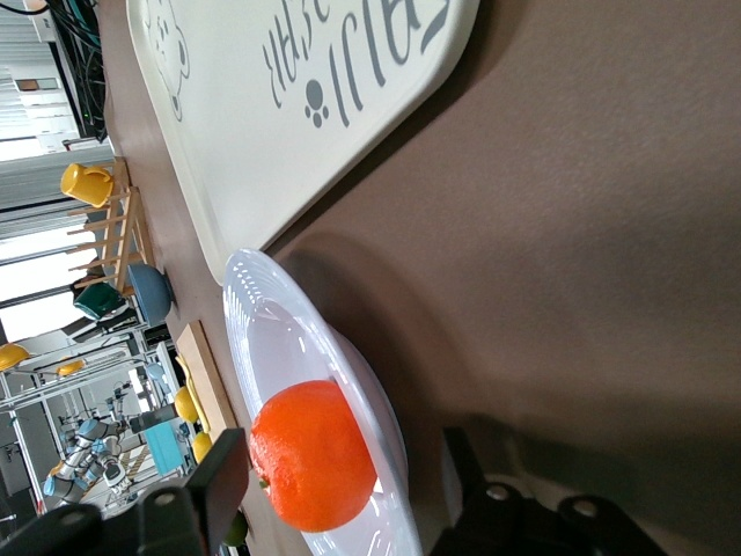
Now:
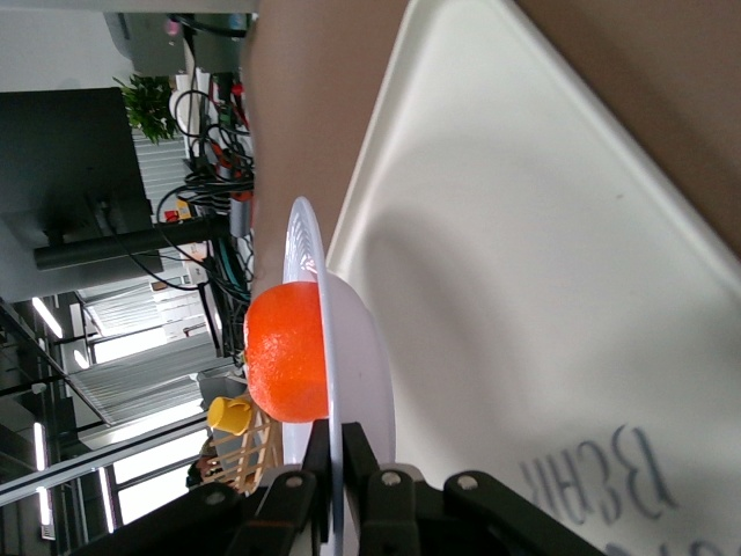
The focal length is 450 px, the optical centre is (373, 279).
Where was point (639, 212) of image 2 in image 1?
out of view
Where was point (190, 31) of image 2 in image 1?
out of view
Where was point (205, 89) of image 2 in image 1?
out of view
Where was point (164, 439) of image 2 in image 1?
[20, 218]
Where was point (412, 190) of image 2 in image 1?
out of view
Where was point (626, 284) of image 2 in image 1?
out of view
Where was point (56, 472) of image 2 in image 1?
out of view
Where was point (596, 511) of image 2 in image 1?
[301, 52]
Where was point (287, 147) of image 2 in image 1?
out of view
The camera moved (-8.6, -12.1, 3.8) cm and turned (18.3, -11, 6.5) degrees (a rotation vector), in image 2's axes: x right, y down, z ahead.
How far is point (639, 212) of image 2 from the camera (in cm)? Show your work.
Same point in image 1: out of view, so can't triangulate
Depth ≈ 12.8 cm
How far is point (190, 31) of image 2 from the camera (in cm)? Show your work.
Same point in image 1: out of view, so can't triangulate
Depth ≈ 44.8 cm
